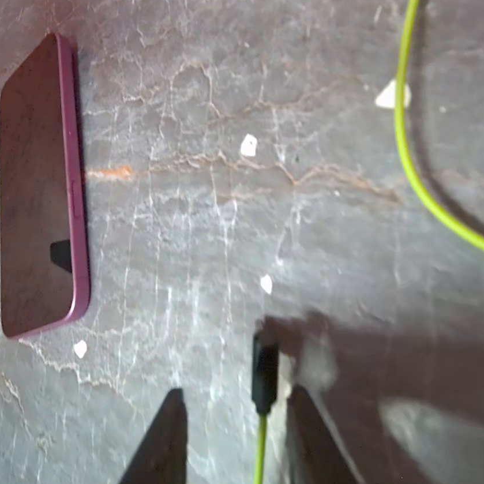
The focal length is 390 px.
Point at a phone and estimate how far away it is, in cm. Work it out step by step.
Position in the image: (42, 237)
Opposite edges: (43, 40), (45, 329)
Size in pixels = sqrt((45 - 43)**2 + (329 - 40)**2) = 289 px
Real size ~ 14.7 cm
Distance from the camera = focal length * real size / size in pixels = 390 * 14.7 / 289 = 19.8 cm
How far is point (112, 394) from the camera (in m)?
0.158
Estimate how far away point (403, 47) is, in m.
0.103
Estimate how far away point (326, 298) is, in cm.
11.0
